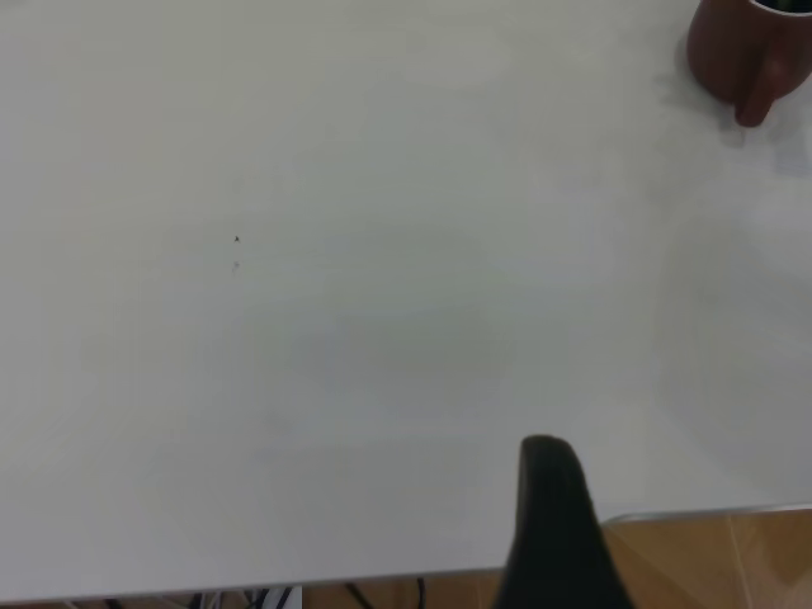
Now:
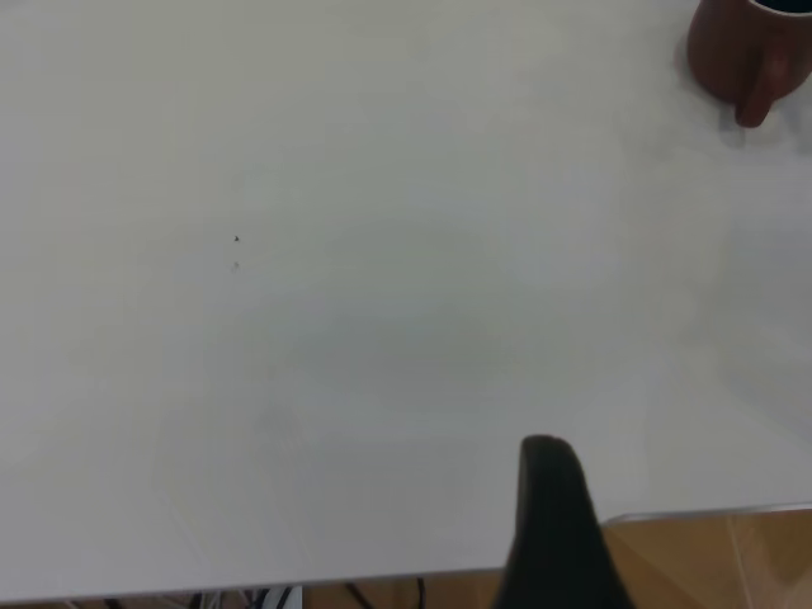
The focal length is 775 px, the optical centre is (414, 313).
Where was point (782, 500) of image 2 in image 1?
[782, 500]
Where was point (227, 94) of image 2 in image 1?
[227, 94]
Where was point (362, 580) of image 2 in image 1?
[361, 580]
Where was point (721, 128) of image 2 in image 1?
[721, 128]
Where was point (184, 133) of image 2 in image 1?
[184, 134]
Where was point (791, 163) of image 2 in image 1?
[791, 163]
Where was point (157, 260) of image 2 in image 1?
[157, 260]
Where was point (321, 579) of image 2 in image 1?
[320, 579]
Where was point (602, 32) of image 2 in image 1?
[601, 32]
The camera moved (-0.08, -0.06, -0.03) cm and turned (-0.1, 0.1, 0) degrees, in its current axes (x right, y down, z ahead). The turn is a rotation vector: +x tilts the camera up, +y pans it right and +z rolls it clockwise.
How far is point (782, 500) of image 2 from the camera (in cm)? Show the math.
Same point in image 1: (782, 500)
Lens distortion: small
With the camera's turn undone = (782, 500) rotated by (0.1, -0.1, 0) degrees = (780, 498)
Shift in x = 780 - 782 = -2 px, too small to triangulate
Depth ~ 46.9 cm
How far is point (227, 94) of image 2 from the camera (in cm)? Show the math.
Same point in image 1: (227, 94)
Lens distortion: small
With the camera's turn undone = (227, 94) rotated by (0.1, -0.1, 0) degrees = (225, 92)
Shift in x = 225 - 227 = -2 px, too small to triangulate
Depth ~ 61.8 cm
